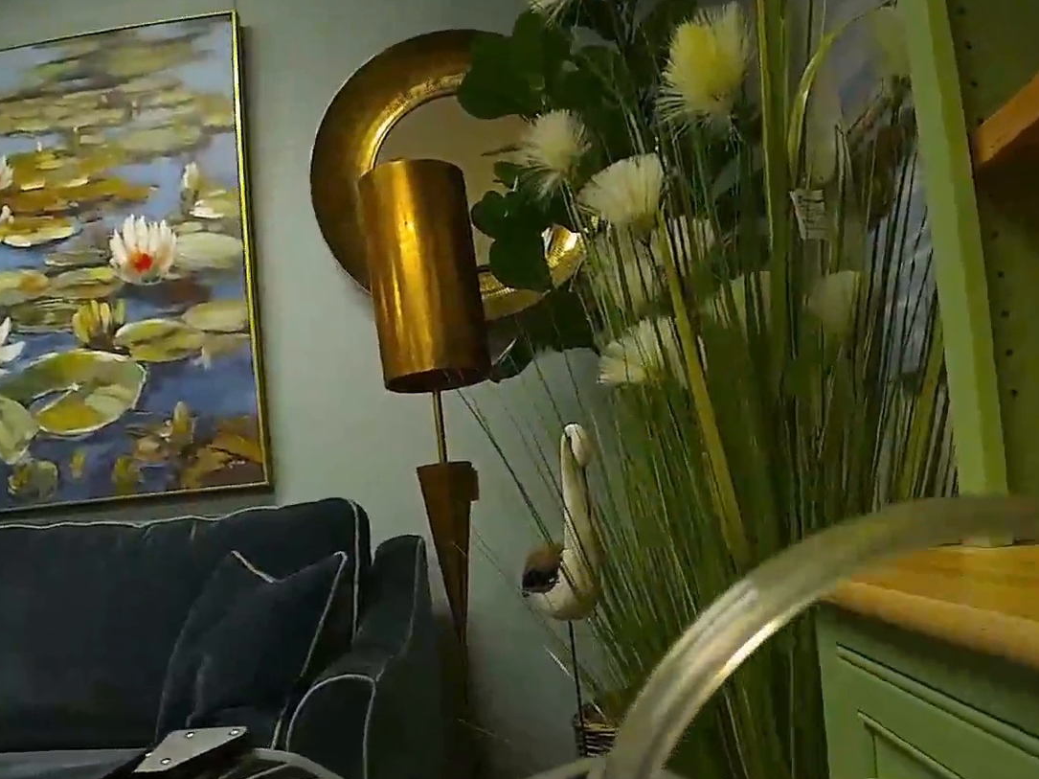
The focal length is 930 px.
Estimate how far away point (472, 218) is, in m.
1.86
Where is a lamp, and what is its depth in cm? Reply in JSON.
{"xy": [413, 201], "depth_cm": 173.4}
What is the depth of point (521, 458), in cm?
231.2
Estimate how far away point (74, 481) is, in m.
2.19
